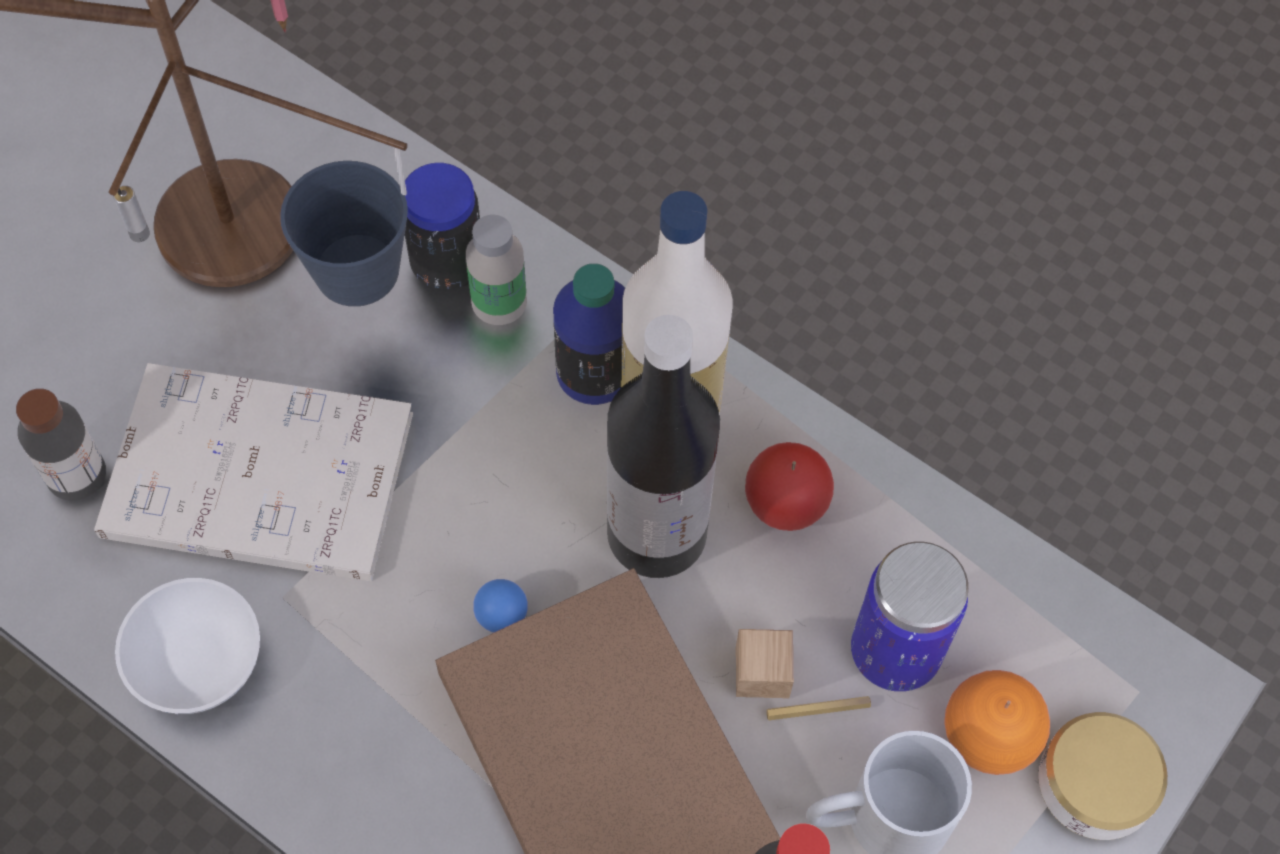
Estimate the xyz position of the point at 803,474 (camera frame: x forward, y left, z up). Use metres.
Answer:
(1.389, -0.120, -0.035)

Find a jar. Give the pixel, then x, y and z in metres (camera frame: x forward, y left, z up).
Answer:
[909, 616], at (1.264, -0.181, -0.127)

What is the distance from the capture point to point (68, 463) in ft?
4.55

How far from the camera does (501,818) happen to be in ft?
4.37

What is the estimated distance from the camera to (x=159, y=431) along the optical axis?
1.45 metres

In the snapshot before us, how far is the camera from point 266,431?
1.45m

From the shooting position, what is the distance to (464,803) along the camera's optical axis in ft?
4.38

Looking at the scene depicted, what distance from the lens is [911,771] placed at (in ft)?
4.42

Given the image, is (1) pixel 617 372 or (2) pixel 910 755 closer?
(2) pixel 910 755

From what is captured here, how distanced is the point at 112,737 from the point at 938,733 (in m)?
1.12

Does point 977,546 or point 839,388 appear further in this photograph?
point 839,388

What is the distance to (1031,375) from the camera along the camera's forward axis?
2.36 meters

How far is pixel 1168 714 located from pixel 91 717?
1.27 meters

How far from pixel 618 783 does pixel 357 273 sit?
406 millimetres

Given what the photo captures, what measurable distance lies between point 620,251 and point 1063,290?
0.57 metres

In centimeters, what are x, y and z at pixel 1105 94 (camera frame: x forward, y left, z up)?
(255.6, -63.0, 45.0)

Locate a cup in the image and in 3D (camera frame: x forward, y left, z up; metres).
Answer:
[347,230], at (1.432, 0.222, 0.149)

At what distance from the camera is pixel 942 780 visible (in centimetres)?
132.4

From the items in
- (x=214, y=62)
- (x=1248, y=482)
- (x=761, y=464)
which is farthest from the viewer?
(x=1248, y=482)
